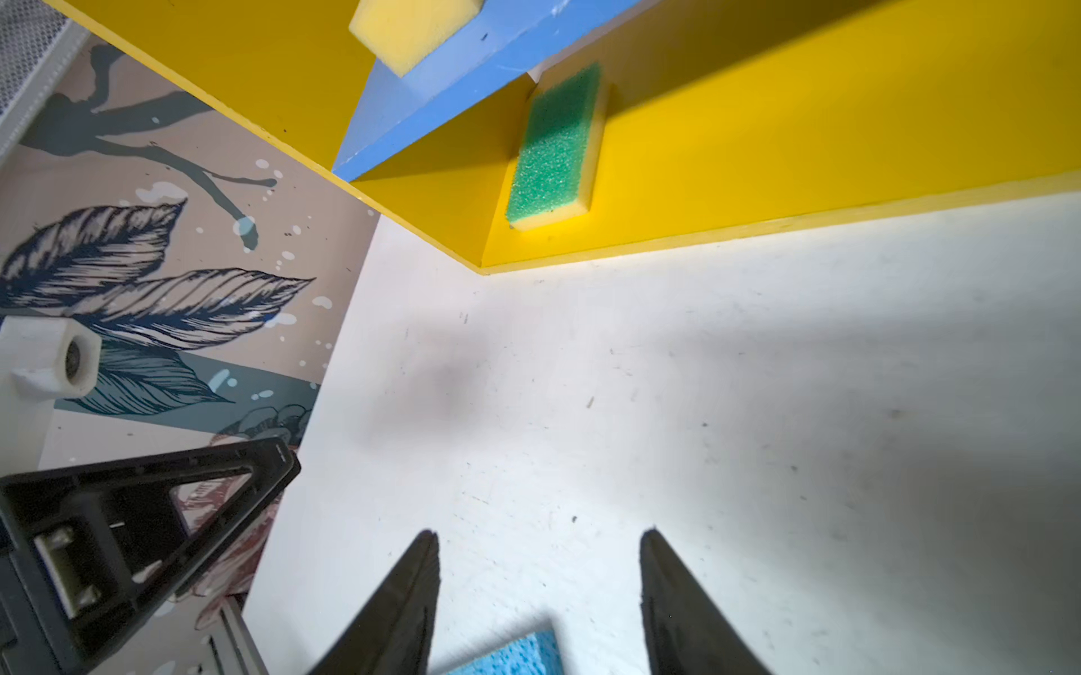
The estimate for the length of the green sponge @ [561, 146] is 12 centimeters.
The estimated depth of the yellow sponge @ [400, 29] from the camera is 18 centimeters.
Seen from the camera, the green sponge @ [561, 146] lies at a depth of 28 centimeters.
